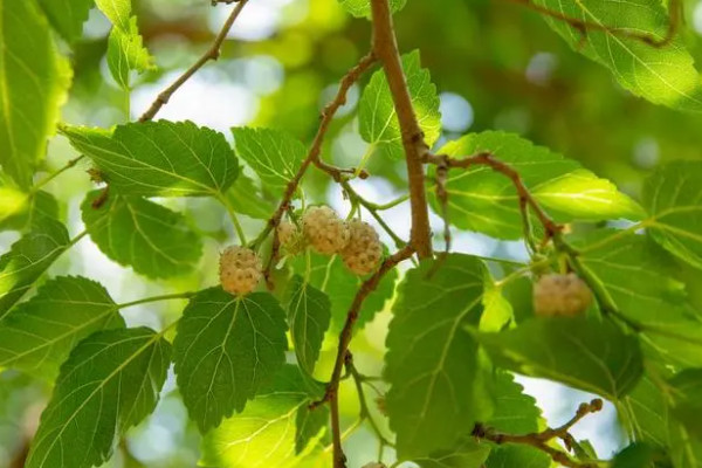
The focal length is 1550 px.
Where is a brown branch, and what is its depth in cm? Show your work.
Pixel: (314, 160)
Edges: (267, 282), (370, 53)
Apparent size = √((370 − 267)² + (282 − 53)²) = 251 px
Real size ≈ 7.7 cm
Distance = focal length × real size / apparent size = 1550 × 7.7 / 251 = 47.5 cm
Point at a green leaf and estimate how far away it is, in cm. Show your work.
Pixel: (537, 173)
Edges: (448, 178), (642, 211)
Apparent size = √((642 − 448)² + (211 − 178)²) = 197 px
Real size ≈ 5.9 cm
Distance = focal length × real size / apparent size = 1550 × 5.9 / 197 = 46.4 cm
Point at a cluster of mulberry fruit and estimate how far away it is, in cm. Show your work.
Pixel: (297, 240)
Edges: (220, 268), (376, 232)
Apparent size = √((376 − 220)² + (268 − 232)²) = 160 px
Real size ≈ 4.9 cm
Distance = focal length × real size / apparent size = 1550 × 4.9 / 160 = 47.5 cm
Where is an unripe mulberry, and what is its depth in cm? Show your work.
Pixel: (561, 295)
Edges: (534, 296), (591, 294)
Apparent size = √((591 − 534)² + (296 − 294)²) = 57 px
Real size ≈ 1.4 cm
Distance = focal length × real size / apparent size = 1550 × 1.4 / 57 = 38.1 cm
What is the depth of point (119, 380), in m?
0.484
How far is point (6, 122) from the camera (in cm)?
36.1
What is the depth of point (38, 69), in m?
0.359
